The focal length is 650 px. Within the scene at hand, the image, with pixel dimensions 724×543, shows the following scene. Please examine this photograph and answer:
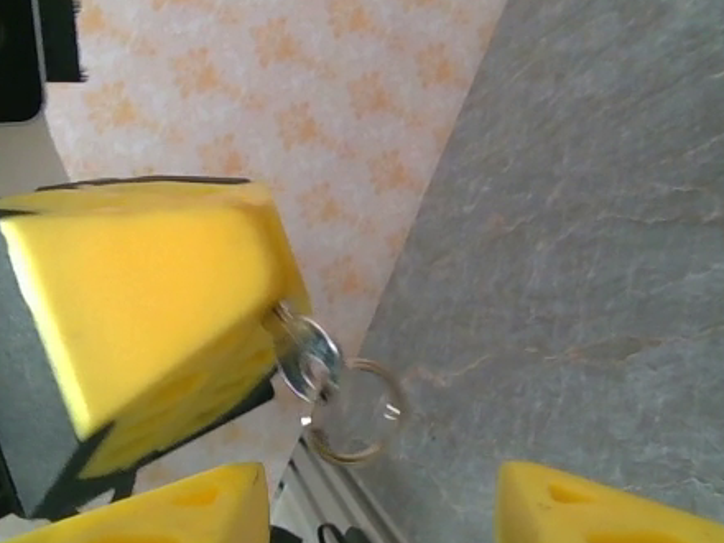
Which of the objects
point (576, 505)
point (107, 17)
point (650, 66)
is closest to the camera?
point (576, 505)

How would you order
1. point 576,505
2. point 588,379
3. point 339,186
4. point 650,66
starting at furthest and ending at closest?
point 339,186
point 650,66
point 588,379
point 576,505

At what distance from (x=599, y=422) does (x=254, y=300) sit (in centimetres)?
33.9

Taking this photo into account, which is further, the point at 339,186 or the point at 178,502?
the point at 339,186

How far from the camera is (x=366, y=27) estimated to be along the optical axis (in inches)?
29.18

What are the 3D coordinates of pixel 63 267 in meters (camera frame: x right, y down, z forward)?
(-0.043, -0.001, 0.093)

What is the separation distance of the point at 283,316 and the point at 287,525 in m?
0.69

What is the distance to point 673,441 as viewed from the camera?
33.3cm

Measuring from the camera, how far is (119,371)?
0.305ft

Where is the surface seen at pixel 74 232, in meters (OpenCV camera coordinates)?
(-0.041, -0.006, 0.093)

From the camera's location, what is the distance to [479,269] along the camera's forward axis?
1.862 ft

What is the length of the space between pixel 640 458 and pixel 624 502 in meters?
0.30

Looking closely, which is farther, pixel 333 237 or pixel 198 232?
pixel 333 237

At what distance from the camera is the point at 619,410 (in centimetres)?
37.1

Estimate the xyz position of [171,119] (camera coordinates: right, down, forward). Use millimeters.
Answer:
(-203, -163, 686)

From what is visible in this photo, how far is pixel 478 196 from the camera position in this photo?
2.039 feet

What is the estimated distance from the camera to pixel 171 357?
9.3 centimetres

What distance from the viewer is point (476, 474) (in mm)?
466

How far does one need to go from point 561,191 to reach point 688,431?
228 millimetres

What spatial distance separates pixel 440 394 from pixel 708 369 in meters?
0.25

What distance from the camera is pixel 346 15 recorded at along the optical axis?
0.73 m

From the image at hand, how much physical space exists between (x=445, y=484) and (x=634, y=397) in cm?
18.4

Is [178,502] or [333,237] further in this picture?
[333,237]
